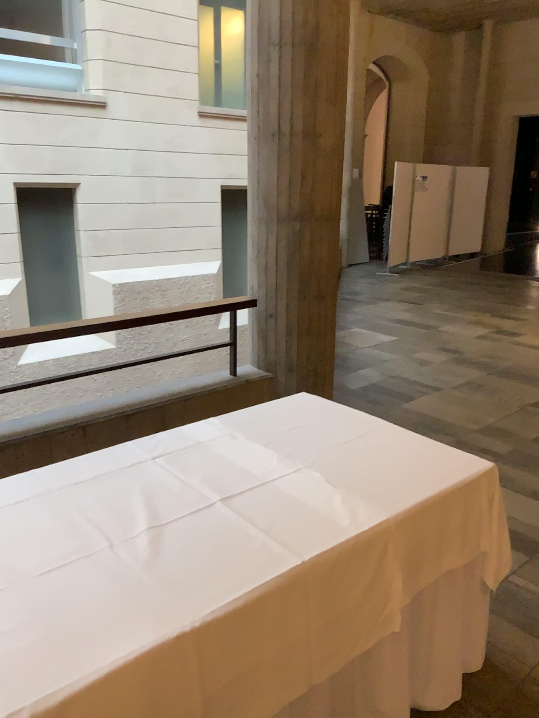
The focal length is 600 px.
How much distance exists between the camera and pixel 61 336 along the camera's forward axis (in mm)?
2734

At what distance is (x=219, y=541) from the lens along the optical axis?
142 centimetres

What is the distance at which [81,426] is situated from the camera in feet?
9.30

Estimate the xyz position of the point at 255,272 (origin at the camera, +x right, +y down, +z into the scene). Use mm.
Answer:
(-73, -446, 3371)

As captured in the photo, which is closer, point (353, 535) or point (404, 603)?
point (353, 535)

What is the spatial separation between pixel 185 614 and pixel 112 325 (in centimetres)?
182

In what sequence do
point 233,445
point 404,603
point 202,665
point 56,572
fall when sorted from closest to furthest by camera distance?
point 202,665
point 56,572
point 404,603
point 233,445

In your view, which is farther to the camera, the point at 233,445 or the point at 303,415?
the point at 303,415

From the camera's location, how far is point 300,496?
163 centimetres

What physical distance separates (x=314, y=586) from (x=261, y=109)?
2.49m

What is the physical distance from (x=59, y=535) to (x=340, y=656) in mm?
738

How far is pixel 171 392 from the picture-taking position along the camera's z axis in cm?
320

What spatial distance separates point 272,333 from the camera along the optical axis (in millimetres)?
3443

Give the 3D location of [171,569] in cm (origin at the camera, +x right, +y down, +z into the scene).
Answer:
(-21, 48, 131)

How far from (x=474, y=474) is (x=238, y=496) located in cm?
74

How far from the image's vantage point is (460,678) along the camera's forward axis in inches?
78.2

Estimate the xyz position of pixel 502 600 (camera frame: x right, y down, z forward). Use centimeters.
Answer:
(91, 97, 233)

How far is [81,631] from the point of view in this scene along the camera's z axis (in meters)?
1.13

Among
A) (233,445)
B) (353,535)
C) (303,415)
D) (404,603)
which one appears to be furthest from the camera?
(303,415)

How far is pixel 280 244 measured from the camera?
3301 mm

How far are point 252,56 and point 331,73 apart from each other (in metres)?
0.42

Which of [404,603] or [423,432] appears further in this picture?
[423,432]

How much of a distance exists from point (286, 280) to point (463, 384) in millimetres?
2072
